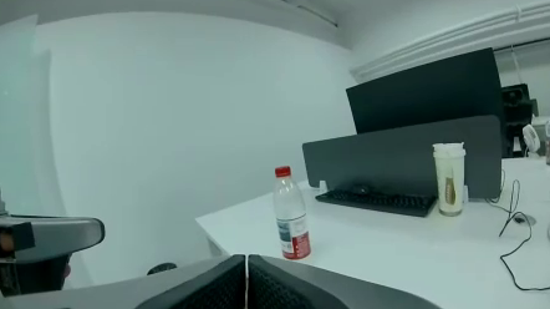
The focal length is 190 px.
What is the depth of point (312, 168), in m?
0.944
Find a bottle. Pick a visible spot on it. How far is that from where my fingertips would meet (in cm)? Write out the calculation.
Where the fingertips would meet: at (239, 251), depth ≈ 10.7 cm
Bottle: at (291, 214), depth ≈ 35.2 cm
Forward = object depth - fingertip depth = 35.2 - 10.7 = 24.5 cm
Right of the fingertips ≈ 8.5 cm
Down from the fingertips ≈ 4.9 cm
Total distance = sqrt(forward^2 + right^2 + down^2) = sqrt(24.5^2 + 8.5^2 + 4.9^2) = 26.4 cm
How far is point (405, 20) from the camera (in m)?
2.057
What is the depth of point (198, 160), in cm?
154.9
